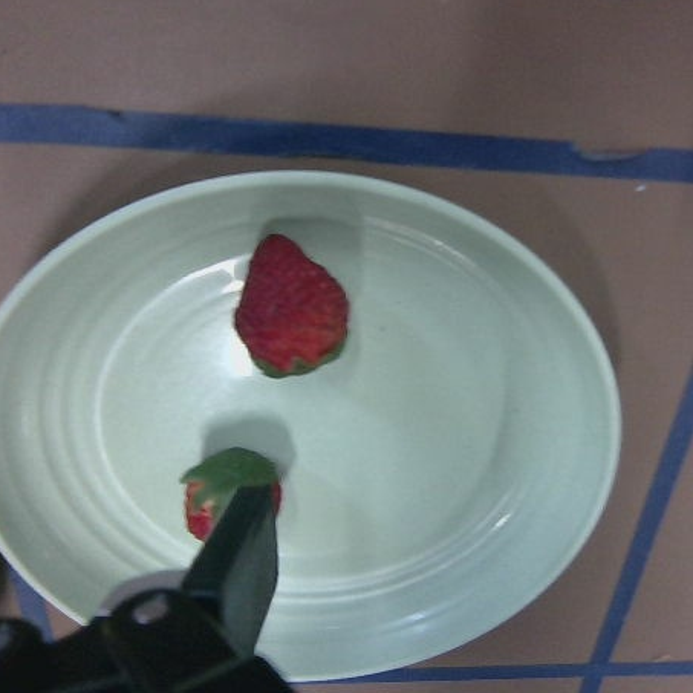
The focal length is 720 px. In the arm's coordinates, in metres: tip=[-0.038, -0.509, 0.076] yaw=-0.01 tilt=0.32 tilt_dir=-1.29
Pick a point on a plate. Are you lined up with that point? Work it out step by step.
Plate: pixel (447, 455)
Going straight down, the gripper lands at: (456, 335)
Offset right in the image: about -0.004 m
Offset up in the image: about -0.048 m
Image right, in the arm's axes = (cos(yaw), sin(yaw)) = (cos(-0.01), sin(-0.01)) = (1.000, -0.010)
Image up, in the arm's axes = (-sin(yaw), cos(yaw)) = (0.010, 1.000)
Move = offset right * image right + offset up * image up = -0.004 * (1.000, -0.010) + (-0.048) * (0.010, 1.000) = (-0.004, -0.048) m
Target = tip + move = (-0.038, -0.509) + (-0.004, -0.048) = (-0.042, -0.557) m
Length of the move = sqrt((-0.004)^2 + (-0.048)^2) = 0.048 m
Lined up (within 0.02 m)? 0.048 >= 0.02, so no
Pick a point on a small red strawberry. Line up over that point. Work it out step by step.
Small red strawberry: pixel (291, 314)
Going straight down, the gripper lands at: (456, 335)
Offset right in the image: about -0.045 m
Offset up in the image: about 0.024 m
Image right, in the arm's axes = (cos(yaw), sin(yaw)) = (cos(-0.01), sin(-0.01)) = (1.000, -0.010)
Image up, in the arm's axes = (-sin(yaw), cos(yaw)) = (0.010, 1.000)
Move = offset right * image right + offset up * image up = -0.045 * (1.000, -0.010) + 0.024 * (0.010, 1.000) = (-0.045, 0.024) m
Target = tip + move = (-0.038, -0.509) + (-0.045, 0.024) = (-0.083, -0.485) m
Length of the move = sqrt((-0.045)^2 + 0.024^2) = 0.051 m
Lined up before moving (within 0.02 m)? 0.051 >= 0.02, so no
